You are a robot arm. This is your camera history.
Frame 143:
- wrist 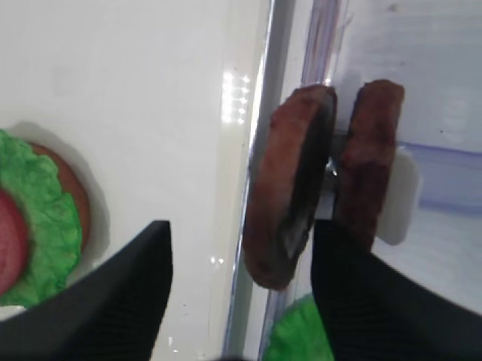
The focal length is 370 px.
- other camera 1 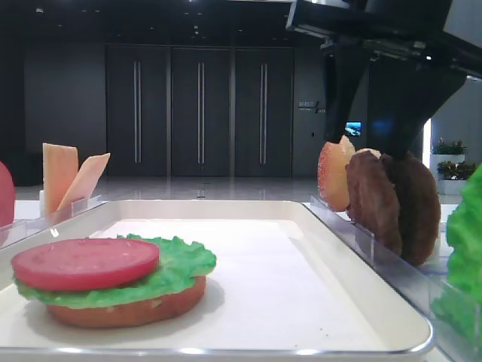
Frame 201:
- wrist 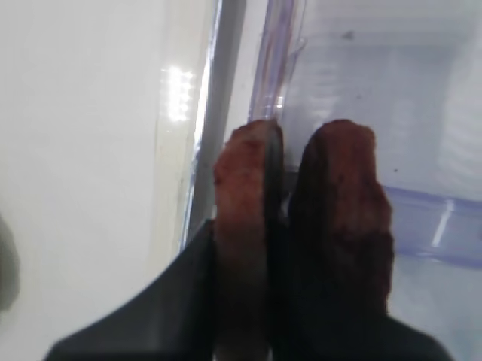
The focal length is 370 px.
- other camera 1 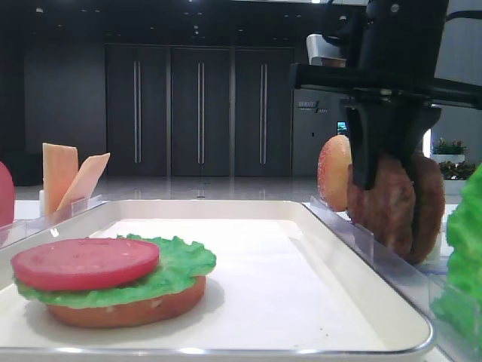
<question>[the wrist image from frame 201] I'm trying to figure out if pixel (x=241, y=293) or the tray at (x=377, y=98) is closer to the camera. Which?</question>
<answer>Pixel (x=241, y=293).</answer>
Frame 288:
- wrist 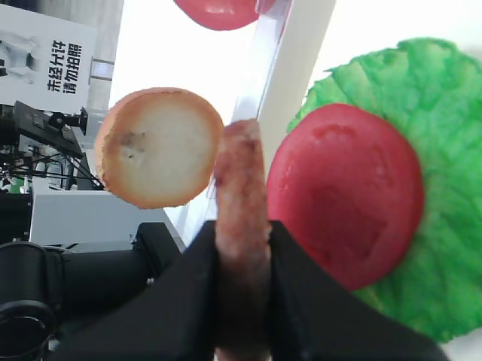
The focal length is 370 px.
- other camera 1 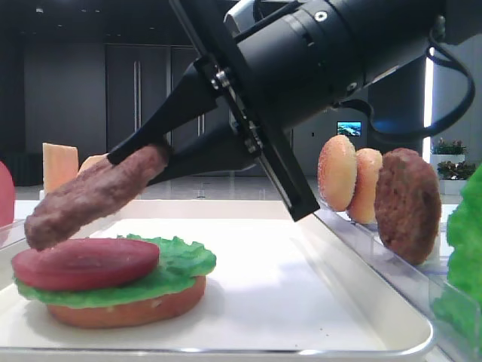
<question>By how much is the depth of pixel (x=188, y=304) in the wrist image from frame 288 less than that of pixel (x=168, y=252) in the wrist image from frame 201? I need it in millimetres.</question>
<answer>123 mm.</answer>
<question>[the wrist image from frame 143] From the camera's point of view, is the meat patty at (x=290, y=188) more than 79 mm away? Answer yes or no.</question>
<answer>Yes.</answer>
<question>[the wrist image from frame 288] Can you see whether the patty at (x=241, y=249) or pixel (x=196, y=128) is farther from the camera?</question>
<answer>Pixel (x=196, y=128).</answer>
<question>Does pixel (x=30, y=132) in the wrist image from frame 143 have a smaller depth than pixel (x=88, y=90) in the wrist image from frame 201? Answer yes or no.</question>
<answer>No.</answer>
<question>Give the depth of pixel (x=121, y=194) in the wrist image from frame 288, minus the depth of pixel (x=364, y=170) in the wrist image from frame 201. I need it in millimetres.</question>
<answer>150 mm.</answer>
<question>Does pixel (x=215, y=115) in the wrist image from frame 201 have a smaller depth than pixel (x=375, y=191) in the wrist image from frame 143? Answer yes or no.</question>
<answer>No.</answer>
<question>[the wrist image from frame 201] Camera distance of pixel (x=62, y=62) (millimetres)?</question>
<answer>About 175 mm.</answer>
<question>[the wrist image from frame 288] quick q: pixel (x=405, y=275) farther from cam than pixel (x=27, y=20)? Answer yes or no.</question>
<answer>No.</answer>
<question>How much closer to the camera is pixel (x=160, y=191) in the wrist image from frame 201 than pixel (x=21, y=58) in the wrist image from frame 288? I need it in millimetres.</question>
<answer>2578 mm.</answer>
